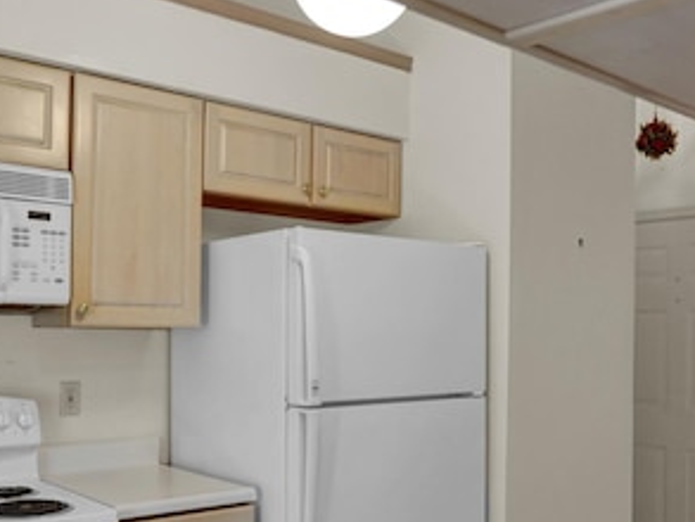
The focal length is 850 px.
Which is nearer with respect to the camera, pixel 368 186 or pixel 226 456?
pixel 226 456

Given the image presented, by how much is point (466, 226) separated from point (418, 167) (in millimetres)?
332

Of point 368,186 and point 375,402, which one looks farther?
point 368,186

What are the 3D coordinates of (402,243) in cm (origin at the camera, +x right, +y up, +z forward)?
(17, 5, 269)

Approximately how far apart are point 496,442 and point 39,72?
186 cm

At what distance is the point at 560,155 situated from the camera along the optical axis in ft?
10.3

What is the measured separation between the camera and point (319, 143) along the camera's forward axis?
3.01 metres

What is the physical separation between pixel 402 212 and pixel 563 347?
782mm

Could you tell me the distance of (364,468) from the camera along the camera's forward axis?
2531 mm

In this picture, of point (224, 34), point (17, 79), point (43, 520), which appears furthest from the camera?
point (224, 34)

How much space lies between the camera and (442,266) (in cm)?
279

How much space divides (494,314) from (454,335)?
0.68 ft

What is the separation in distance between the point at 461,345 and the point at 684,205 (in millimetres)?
1963

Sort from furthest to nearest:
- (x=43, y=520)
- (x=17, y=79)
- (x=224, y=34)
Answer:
(x=224, y=34) → (x=17, y=79) → (x=43, y=520)

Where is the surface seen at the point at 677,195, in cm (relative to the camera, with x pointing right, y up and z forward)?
(162, 31, 426)

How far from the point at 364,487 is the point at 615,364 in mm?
1273

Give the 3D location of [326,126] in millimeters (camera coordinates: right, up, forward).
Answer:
(-78, 468, 3042)

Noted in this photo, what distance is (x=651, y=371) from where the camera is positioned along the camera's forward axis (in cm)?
427

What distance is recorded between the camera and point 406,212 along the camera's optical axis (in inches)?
128

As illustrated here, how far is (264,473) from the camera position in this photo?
249cm

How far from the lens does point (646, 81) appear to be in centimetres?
115

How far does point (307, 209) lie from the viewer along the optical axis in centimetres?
311

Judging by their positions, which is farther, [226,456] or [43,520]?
[226,456]
